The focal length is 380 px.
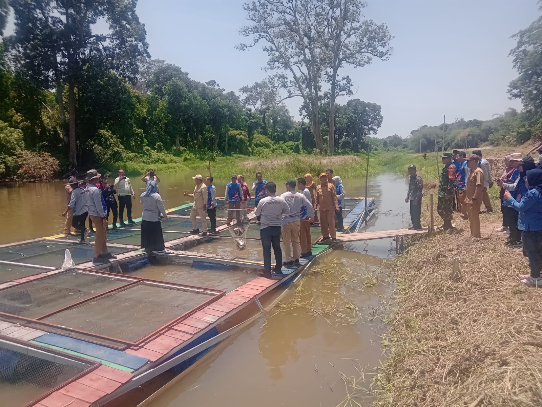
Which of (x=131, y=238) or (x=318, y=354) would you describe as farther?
(x=131, y=238)

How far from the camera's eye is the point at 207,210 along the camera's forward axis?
9.47 m

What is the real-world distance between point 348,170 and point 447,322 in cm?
2564

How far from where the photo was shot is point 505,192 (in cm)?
513

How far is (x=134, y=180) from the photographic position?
2780 centimetres

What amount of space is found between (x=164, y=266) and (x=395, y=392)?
201 inches

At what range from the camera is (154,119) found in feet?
134

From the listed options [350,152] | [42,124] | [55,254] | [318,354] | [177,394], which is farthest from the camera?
[350,152]

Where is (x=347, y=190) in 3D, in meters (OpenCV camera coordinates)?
(4.27, -0.73, 21.12)

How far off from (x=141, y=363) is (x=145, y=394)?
1.16ft

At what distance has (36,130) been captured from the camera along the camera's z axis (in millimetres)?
27938

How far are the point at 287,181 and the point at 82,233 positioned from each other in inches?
188

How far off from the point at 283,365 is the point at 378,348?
45.9 inches

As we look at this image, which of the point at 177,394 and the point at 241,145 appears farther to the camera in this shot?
the point at 241,145

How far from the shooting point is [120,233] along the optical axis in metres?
9.30

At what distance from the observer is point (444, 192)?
7438 millimetres

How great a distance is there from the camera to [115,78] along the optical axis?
91.2 ft

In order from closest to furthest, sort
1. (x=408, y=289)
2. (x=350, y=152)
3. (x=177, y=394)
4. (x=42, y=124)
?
(x=177, y=394) < (x=408, y=289) < (x=42, y=124) < (x=350, y=152)

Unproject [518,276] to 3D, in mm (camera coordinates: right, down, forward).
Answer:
(3033, 889, 4621)

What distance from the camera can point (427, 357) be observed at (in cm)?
348

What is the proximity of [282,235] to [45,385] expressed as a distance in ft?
13.1

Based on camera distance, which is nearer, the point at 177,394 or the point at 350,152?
the point at 177,394

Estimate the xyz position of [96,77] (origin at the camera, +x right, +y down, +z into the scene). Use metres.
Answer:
(-12.37, -8.88, 26.70)
